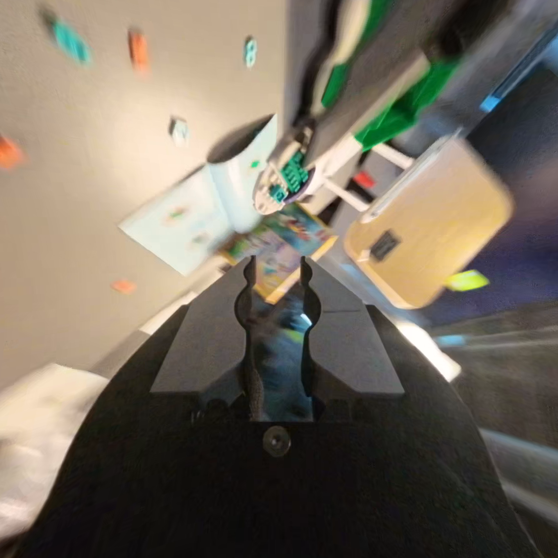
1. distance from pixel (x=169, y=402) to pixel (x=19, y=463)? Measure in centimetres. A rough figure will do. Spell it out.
Fifty-three centimetres.
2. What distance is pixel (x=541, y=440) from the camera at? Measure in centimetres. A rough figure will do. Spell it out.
Two hundred sixteen centimetres.
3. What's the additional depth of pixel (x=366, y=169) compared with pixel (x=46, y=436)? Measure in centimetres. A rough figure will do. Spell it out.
Two hundred one centimetres.
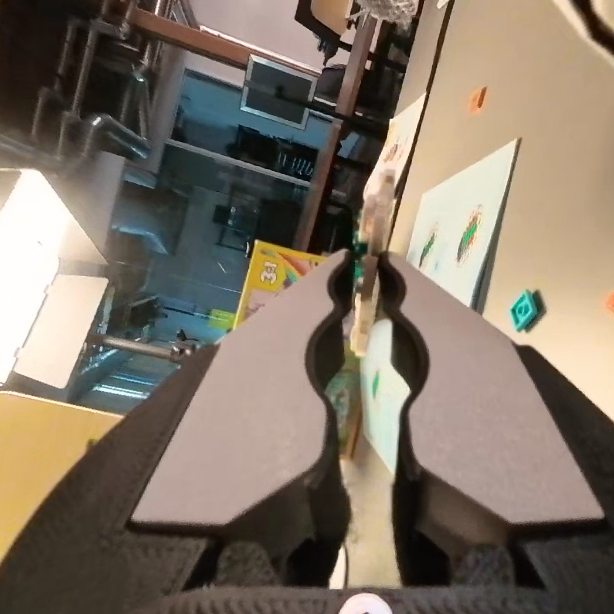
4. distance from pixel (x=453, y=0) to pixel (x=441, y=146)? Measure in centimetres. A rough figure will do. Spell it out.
Twenty-two centimetres.
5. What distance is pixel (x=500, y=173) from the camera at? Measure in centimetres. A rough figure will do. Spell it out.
Twenty-nine centimetres.
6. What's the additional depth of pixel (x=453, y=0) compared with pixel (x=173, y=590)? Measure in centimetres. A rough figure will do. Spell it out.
Forty-seven centimetres.
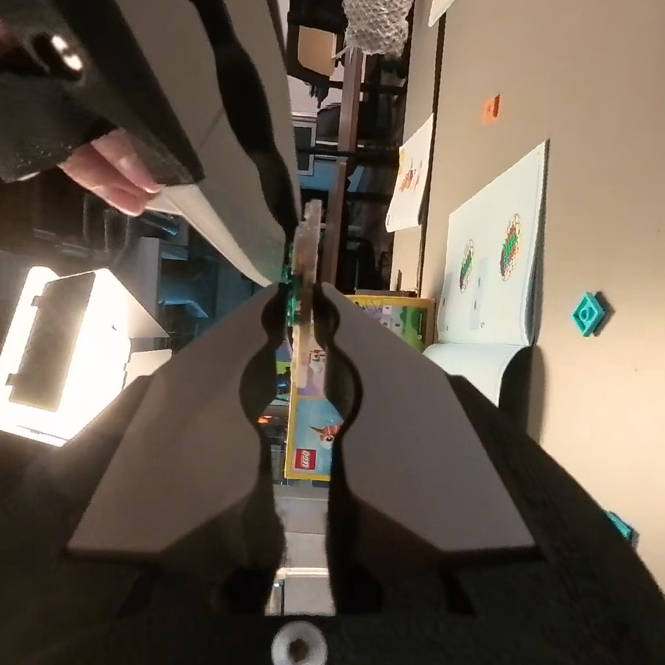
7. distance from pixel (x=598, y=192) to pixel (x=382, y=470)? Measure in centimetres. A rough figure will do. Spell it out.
Twenty-three centimetres.
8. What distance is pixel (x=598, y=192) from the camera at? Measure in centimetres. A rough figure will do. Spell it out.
Twenty-four centimetres.
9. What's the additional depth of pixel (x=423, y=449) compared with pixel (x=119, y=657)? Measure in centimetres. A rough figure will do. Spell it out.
Three centimetres.
